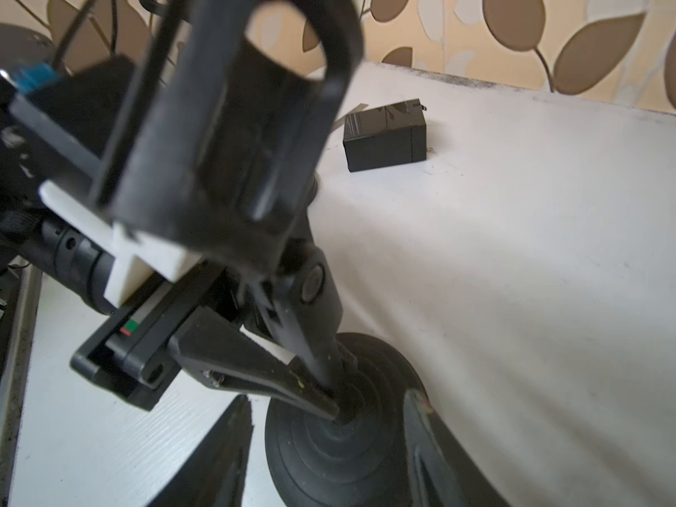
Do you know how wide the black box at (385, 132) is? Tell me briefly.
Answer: The real width of the black box at (385, 132) is roughly 9.8 cm.
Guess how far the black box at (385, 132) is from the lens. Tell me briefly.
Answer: The estimated depth of the black box at (385, 132) from the camera is 34.3 cm.
